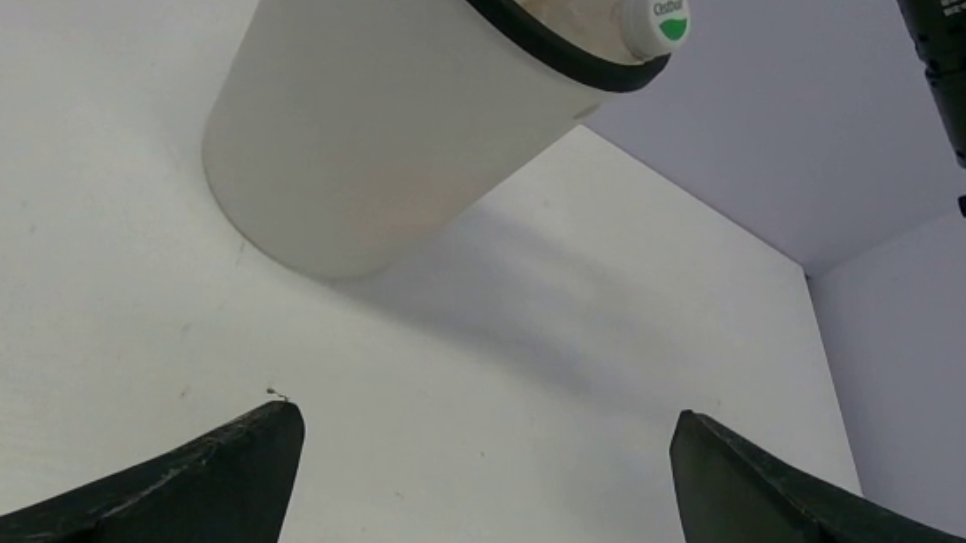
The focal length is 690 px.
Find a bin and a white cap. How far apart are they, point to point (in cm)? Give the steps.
Bin: pixel (392, 85), depth ≈ 31.6 cm
White cap: pixel (657, 9), depth ≈ 31.1 cm
Gap across the image ≈ 12.6 cm
Depth gap = 31.6 − 31.1 = 0.5 cm
Straight-line distance = √(gap across the image² + depth gap²) = √(12.6² + 0.5²) = 12.6 cm
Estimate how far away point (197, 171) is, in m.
0.44
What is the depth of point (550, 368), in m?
0.58
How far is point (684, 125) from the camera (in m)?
0.79
